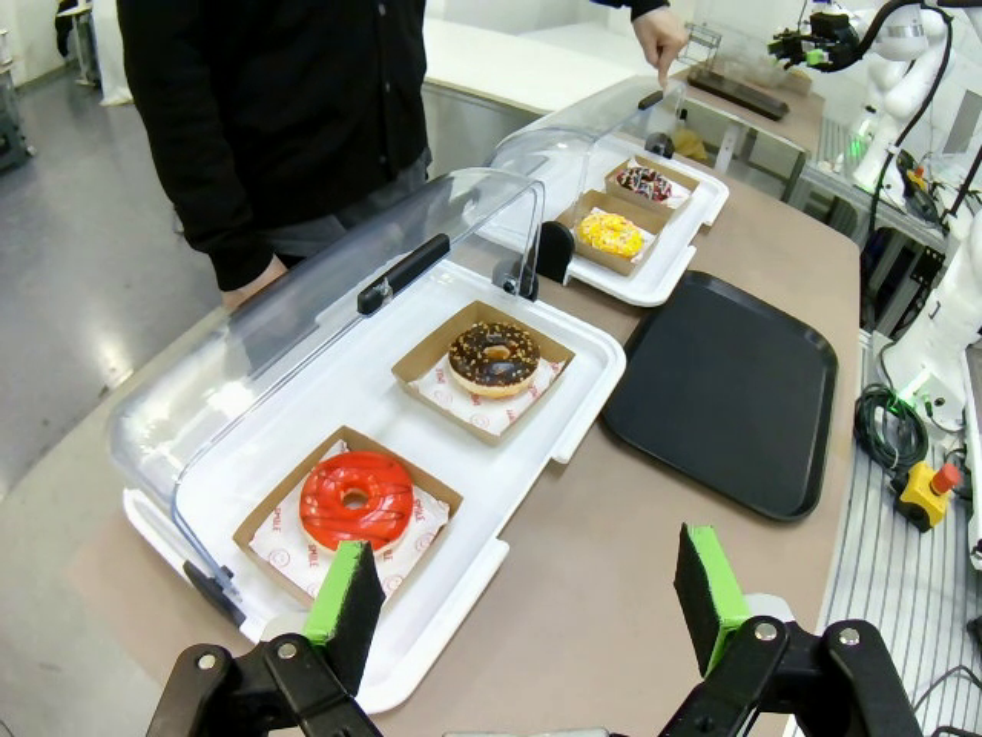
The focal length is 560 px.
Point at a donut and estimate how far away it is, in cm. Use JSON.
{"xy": [356, 498], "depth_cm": 43.8}
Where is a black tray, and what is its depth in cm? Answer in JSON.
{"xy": [724, 390], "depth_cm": 60.8}
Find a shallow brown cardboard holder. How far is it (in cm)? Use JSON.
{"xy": [431, 484], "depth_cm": 45.8}
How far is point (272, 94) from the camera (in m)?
0.52
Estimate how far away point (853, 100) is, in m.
2.07
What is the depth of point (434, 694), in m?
0.37
